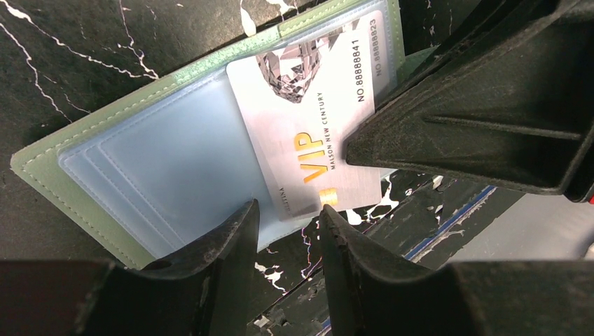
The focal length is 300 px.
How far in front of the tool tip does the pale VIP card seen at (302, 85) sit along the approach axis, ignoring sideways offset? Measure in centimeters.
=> 2.3
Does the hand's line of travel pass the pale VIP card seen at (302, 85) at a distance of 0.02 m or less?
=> nope
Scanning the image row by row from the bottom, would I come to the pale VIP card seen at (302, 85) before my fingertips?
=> nope
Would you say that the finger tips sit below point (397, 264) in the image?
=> nope
